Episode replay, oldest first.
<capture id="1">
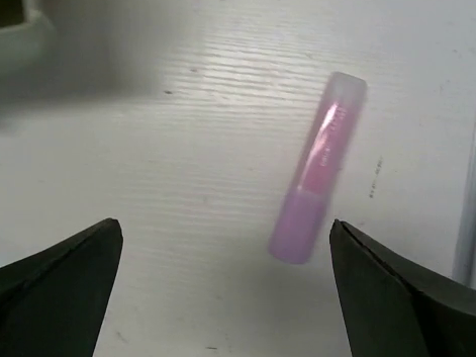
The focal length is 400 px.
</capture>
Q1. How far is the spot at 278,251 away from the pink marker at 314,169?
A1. 57mm

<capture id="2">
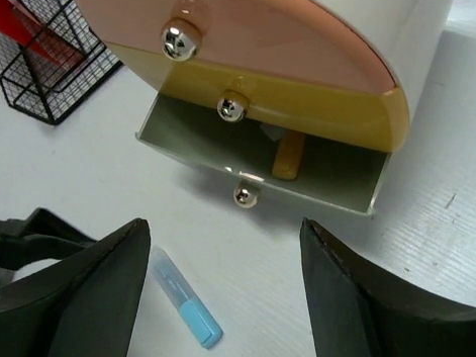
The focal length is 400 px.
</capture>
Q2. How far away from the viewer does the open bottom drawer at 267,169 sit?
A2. 376mm

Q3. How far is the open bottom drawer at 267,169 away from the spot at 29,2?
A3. 566mm

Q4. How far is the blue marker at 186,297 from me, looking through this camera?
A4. 387mm

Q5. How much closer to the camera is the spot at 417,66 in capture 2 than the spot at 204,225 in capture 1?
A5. 37mm

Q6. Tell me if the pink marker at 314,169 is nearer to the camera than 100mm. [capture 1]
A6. no

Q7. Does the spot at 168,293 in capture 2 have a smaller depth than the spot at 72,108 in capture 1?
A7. no

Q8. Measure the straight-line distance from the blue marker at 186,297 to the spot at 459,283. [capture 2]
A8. 242mm

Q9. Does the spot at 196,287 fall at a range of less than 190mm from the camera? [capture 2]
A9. no

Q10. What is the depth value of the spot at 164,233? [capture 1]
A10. 267mm

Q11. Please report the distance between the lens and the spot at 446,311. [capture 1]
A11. 68mm

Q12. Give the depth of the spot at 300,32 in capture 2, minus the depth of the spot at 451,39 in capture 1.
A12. -53mm

